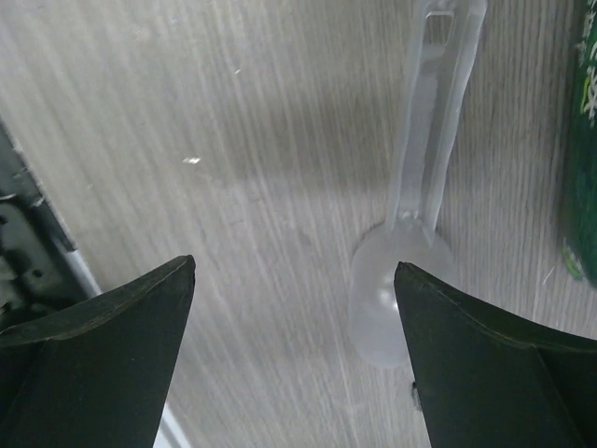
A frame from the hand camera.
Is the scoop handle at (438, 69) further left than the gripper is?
no
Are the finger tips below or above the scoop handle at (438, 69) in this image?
Below.
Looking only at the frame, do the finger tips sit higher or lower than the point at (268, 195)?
Lower.
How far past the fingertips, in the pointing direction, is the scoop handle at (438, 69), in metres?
Approximately 0.09 m.
